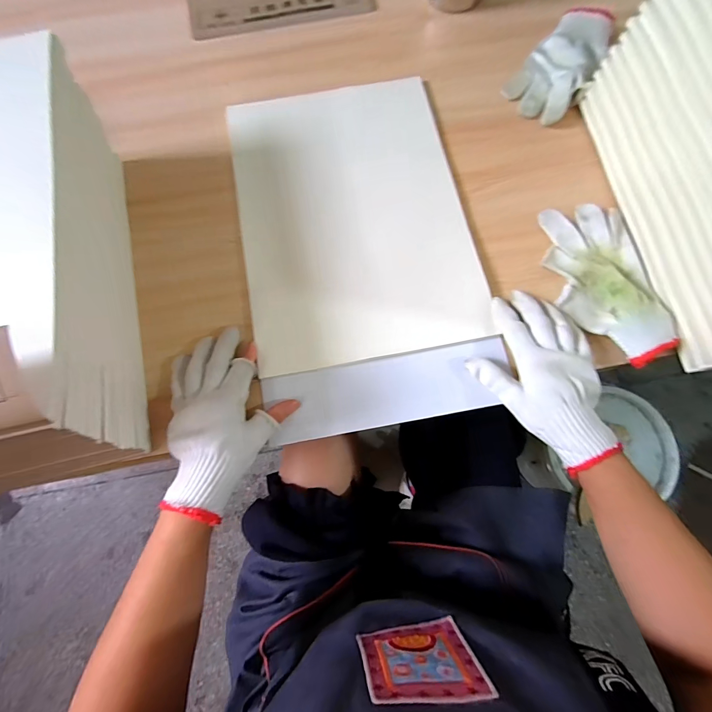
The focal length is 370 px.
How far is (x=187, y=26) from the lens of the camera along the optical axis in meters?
0.528

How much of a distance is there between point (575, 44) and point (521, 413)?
19.86 inches

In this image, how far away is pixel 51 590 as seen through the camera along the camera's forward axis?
107.9 cm

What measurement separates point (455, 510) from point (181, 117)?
672 millimetres

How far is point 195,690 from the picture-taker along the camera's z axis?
3.216 ft

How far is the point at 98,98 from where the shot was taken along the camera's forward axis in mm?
488

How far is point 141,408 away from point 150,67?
487 millimetres

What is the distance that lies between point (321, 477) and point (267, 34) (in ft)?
2.120

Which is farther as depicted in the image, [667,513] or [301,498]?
[301,498]

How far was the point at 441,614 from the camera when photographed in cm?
31.6

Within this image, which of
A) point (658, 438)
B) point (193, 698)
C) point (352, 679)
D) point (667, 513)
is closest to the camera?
point (352, 679)

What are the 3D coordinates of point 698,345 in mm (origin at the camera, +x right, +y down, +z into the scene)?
(340, -11, 368)

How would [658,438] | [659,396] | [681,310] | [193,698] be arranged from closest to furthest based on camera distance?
[681,310]
[658,438]
[193,698]
[659,396]

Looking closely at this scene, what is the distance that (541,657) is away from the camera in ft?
0.871

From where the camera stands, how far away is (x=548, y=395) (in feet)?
1.115

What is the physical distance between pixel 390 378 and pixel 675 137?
14.79 inches

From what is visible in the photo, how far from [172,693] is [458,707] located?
237 mm

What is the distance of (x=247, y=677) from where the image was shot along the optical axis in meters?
0.418

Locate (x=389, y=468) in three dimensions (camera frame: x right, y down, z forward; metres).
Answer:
(0.083, 0.282, 0.921)

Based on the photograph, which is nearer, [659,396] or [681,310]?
[681,310]

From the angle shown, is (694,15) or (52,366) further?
(694,15)

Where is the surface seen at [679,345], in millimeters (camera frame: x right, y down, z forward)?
(336, -11, 383)

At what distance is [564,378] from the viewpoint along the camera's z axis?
1.131ft
